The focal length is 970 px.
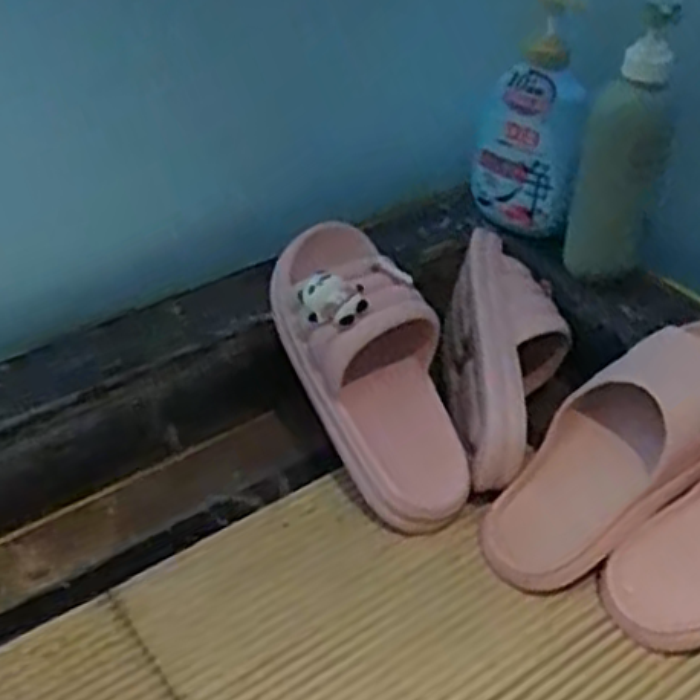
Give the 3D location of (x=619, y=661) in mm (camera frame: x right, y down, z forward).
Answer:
(175, 202, 660)

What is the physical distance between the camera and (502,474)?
71.9 cm

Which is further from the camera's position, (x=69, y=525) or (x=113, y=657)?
(x=69, y=525)

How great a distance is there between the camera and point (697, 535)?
0.672 metres

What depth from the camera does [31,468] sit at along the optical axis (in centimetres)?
69.5

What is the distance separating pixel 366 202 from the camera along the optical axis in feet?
2.738

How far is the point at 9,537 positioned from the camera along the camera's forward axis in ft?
2.339

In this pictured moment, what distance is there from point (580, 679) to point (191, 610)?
257 millimetres

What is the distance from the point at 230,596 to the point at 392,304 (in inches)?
9.21

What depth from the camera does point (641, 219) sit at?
78.6 centimetres

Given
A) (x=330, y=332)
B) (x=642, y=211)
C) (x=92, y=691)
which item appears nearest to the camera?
(x=92, y=691)

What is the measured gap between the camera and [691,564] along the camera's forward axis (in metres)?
0.668

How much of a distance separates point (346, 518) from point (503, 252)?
0.862ft

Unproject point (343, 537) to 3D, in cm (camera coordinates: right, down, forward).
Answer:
(-0.6, 13.6, 71.9)

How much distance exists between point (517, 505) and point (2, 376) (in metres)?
0.389

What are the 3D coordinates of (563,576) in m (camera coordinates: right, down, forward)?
(0.146, 0.155, 0.690)

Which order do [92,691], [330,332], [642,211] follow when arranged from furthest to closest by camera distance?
1. [642,211]
2. [330,332]
3. [92,691]

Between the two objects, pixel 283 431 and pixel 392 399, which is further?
pixel 283 431

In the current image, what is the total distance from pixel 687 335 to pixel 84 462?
1.508 ft

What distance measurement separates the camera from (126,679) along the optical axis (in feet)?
2.052

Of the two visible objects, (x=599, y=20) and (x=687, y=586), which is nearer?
(x=687, y=586)

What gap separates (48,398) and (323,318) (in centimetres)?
20.8

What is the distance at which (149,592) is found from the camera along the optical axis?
67.0 centimetres
